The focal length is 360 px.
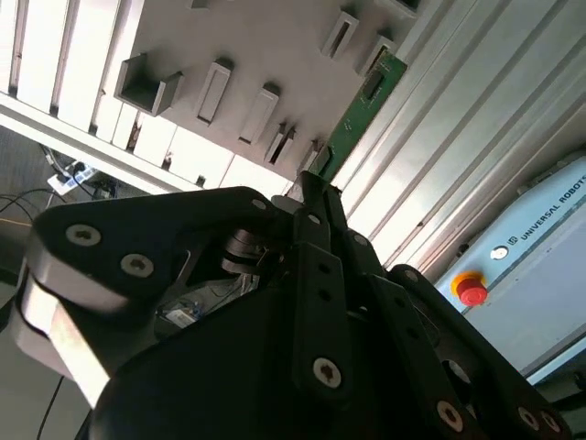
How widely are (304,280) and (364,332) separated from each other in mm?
21

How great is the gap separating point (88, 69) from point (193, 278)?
328 mm

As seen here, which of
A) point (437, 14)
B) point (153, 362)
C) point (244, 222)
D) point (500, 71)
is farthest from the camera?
point (500, 71)

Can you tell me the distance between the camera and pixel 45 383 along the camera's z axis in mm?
1491

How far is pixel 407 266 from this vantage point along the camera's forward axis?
5.18 inches

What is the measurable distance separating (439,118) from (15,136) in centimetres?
147.3

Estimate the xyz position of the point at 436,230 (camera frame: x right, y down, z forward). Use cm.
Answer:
(16.6, 1.5, 41.5)

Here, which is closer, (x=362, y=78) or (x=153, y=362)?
(x=153, y=362)

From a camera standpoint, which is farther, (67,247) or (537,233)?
(537,233)

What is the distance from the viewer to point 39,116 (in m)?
0.36

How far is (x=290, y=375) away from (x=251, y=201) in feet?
0.20

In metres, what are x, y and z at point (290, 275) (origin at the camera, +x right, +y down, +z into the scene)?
(0.000, 0.015, 0.093)

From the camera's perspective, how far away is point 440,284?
0.41m

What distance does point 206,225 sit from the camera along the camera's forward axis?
0.319 feet

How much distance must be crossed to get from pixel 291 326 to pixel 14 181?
166.7 cm

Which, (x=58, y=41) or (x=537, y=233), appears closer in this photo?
(x=58, y=41)

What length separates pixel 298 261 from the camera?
95mm

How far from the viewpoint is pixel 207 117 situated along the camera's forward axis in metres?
0.34

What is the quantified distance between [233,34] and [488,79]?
0.761 feet

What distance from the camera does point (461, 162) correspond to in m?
0.37

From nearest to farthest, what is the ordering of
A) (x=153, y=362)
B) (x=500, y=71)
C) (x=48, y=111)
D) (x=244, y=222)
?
(x=153, y=362)
(x=244, y=222)
(x=500, y=71)
(x=48, y=111)

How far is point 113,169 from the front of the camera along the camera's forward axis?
15.36 inches

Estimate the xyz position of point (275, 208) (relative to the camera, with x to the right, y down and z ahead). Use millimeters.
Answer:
(-6, -3, 122)
